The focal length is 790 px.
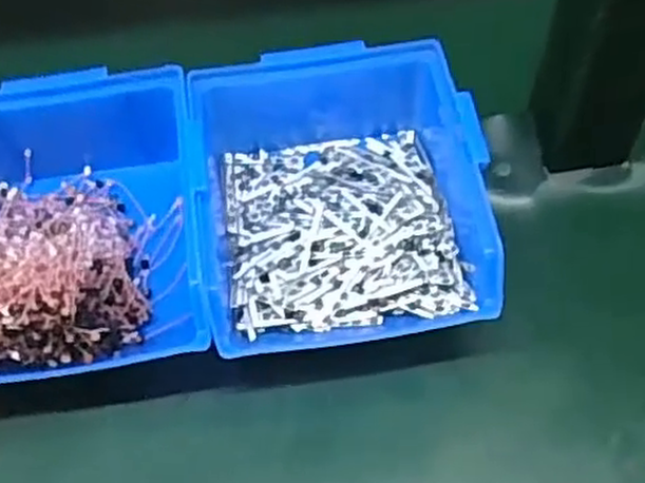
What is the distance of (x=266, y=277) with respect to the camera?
1.193ft

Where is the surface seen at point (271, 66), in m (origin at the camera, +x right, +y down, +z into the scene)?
(-0.024, -0.081, 0.371)

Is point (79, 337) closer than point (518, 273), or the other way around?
point (79, 337)

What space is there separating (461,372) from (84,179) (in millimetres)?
213

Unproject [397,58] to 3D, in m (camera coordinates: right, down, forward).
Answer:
(0.035, -0.087, 0.377)

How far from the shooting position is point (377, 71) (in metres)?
0.38

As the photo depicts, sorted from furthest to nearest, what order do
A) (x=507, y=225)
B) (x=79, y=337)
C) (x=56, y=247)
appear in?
(x=507, y=225) > (x=56, y=247) > (x=79, y=337)

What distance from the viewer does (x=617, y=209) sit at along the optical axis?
0.40 meters

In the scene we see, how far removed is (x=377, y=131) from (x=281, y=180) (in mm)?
60

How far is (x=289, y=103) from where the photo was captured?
424 mm

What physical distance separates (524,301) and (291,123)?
6.02 inches

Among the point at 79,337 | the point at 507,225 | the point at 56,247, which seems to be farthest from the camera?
the point at 507,225

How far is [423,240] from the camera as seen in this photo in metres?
0.37

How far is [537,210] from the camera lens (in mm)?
398

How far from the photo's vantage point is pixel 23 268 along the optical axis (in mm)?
335

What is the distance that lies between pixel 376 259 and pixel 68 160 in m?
0.17

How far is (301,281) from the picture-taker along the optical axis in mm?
364

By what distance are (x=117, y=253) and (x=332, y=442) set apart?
5.38 inches

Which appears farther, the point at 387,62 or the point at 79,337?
the point at 387,62

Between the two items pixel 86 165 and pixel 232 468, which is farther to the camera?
pixel 86 165

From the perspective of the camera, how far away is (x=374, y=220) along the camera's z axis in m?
0.38

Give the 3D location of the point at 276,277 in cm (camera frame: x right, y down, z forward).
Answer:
(-2.1, 1.7, 36.4)
